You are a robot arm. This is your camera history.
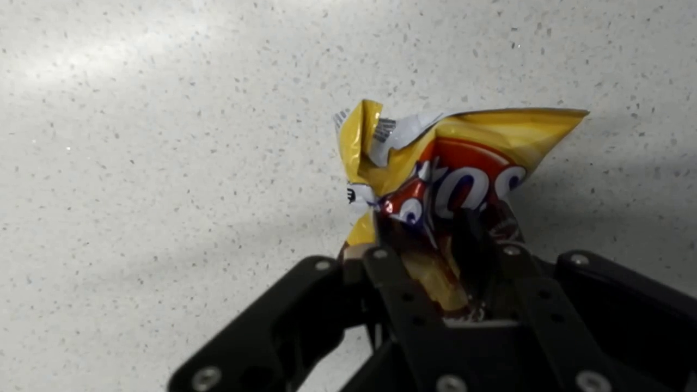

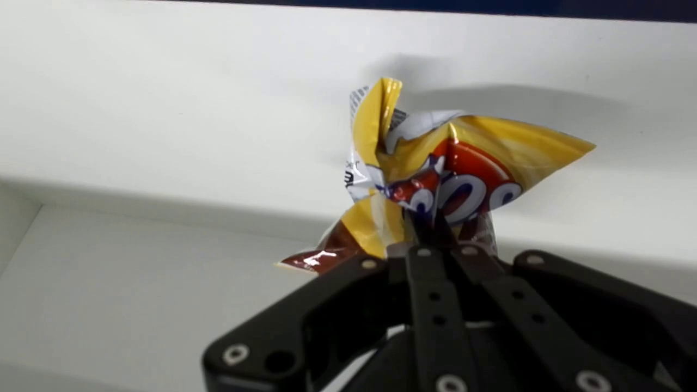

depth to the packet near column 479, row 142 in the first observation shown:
15 cm
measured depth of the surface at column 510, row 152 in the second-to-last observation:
15 cm
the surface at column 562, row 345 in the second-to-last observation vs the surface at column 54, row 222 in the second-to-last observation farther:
The surface at column 54, row 222 in the second-to-last observation
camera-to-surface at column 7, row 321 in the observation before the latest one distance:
26 cm
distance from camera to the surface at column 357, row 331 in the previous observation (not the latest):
23 cm
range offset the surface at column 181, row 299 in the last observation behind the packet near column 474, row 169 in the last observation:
30 cm
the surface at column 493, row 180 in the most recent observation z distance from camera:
16 cm
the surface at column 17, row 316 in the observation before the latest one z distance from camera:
26 cm
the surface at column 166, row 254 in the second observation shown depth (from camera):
48 cm
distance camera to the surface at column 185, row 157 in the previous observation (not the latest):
22 cm
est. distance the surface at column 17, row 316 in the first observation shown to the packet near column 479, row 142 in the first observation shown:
30 cm
